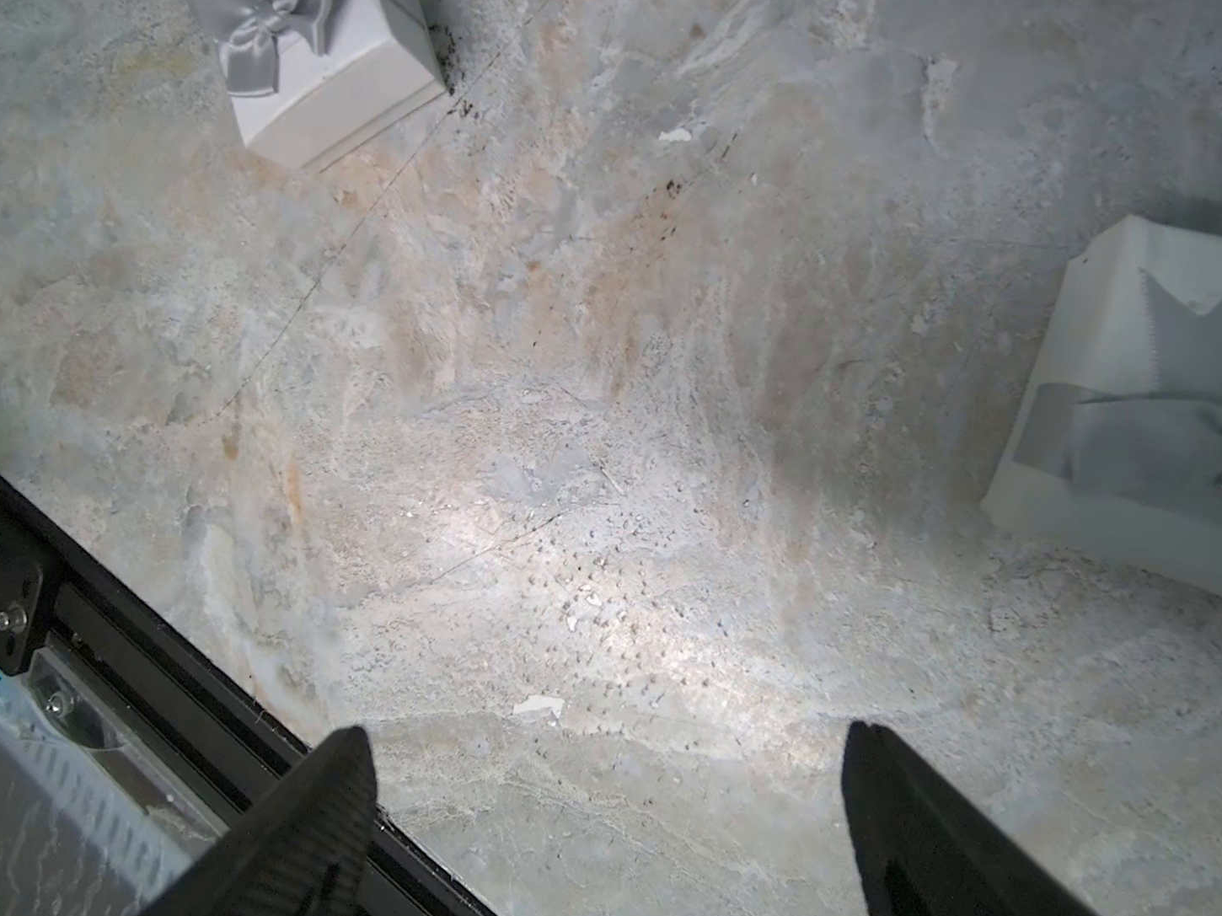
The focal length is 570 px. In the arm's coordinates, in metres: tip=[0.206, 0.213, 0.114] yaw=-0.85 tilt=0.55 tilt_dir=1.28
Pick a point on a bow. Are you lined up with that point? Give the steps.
Bow: at (1175, 429)
Where the gripper would land: (697, 591)
Error right in the picture ~ 0.111 m
Error up in the picture ~ 0.053 m
Picture right, in the arm's axes = (cos(yaw), sin(yaw)) = (cos(-0.85), sin(-0.85)) = (0.660, -0.751)
Picture up, in the arm's axes = (-sin(yaw), cos(yaw)) = (0.751, 0.660)
Move = error right * picture right + error up * picture up = 0.111 * (0.660, -0.751) + 0.053 * (0.751, 0.660) = (0.113, -0.048) m
Goal = tip + move = (0.206, 0.213) + (0.113, -0.048) = (0.319, 0.165) m
Distance to move = sqrt(0.113**2 + (-0.048)**2) = 0.123 m
Lined up (within 0.02 m)? 0.123 >= 0.02, so no
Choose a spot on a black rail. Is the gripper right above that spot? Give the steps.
Black rail: at (168, 639)
Where the gripper would land: (697, 591)
Error right in the picture ~ -0.261 m
Error up in the picture ~ -0.045 m
Picture right, in the arm's axes = (cos(yaw), sin(yaw)) = (cos(-0.85), sin(-0.85)) = (0.660, -0.751)
Picture up, in the arm's axes = (-sin(yaw), cos(yaw)) = (0.751, 0.660)
Move = error right * picture right + error up * picture up = -0.261 * (0.660, -0.751) + (-0.045) * (0.751, 0.660) = (-0.206, 0.166) m
Goal = tip + move = (0.206, 0.213) + (-0.206, 0.166) = (0.000, 0.379) m
Distance to move = sqrt((-0.206)**2 + 0.166**2) = 0.265 m
Lined up (within 0.02 m)? 0.265 >= 0.02, so no
